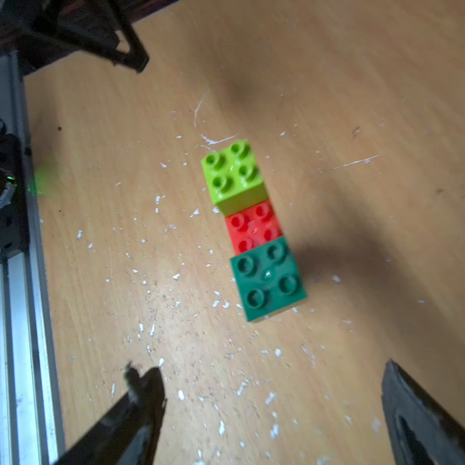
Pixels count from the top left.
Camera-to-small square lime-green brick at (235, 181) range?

The camera is separated from the small square lime-green brick at (235, 181) by 0.152 m.

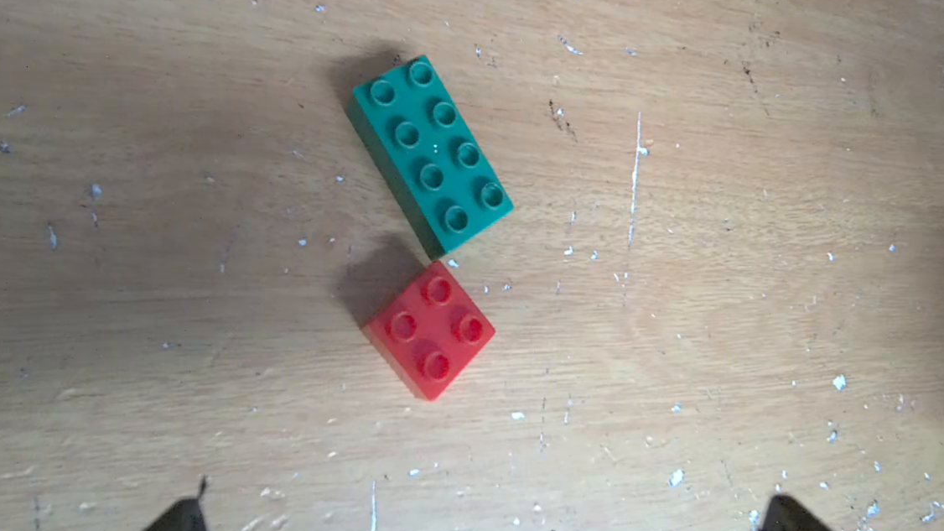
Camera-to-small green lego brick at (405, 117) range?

The camera is separated from the small green lego brick at (405, 117) by 0.205 m.

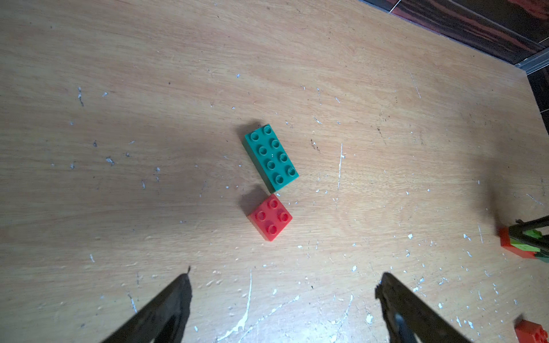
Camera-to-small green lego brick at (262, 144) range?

The camera is separated from the small green lego brick at (262, 144) by 0.206 m.

